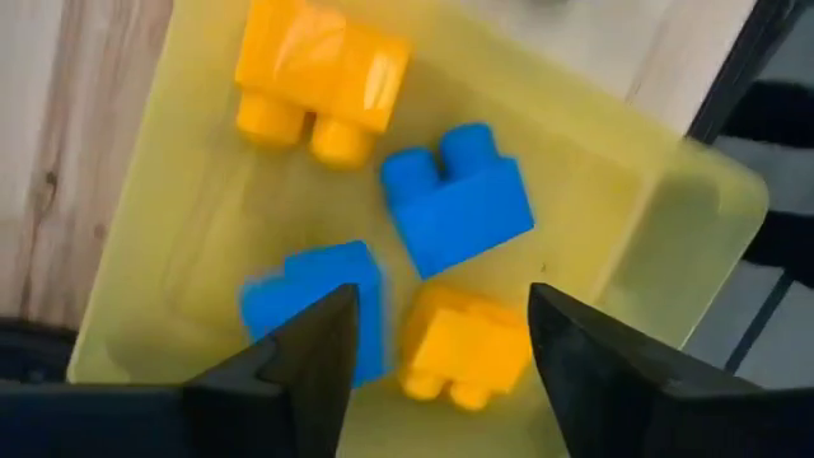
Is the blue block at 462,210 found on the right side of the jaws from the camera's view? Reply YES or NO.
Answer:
YES
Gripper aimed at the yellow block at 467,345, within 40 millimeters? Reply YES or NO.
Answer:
NO
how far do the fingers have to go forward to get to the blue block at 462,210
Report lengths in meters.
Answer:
To be level with the blue block at 462,210, the gripper must still advance 0.085 meters.
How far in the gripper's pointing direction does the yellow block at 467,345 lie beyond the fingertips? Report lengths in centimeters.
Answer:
The forward offset of the yellow block at 467,345 from the gripper's fingertips along the tool axis is 9.5 centimeters.
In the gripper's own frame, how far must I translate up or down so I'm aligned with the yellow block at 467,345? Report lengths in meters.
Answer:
In the tool frame, the vertical correction needed to align with the yellow block at 467,345 is 0.080 meters down.
